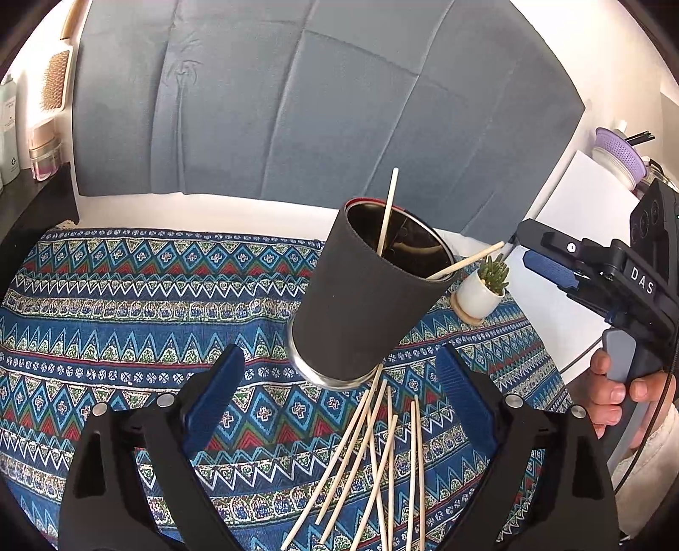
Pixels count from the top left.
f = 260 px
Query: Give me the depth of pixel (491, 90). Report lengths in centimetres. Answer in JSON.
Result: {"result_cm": 36.4}
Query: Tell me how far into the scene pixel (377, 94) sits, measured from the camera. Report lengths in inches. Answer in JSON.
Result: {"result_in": 13.9}
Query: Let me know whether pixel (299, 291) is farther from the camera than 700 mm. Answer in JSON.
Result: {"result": false}
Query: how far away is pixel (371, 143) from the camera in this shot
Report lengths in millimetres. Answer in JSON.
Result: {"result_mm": 424}
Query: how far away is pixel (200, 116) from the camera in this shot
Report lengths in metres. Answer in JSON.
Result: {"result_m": 0.305}
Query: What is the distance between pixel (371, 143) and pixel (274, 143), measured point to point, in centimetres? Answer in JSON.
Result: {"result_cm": 17.2}
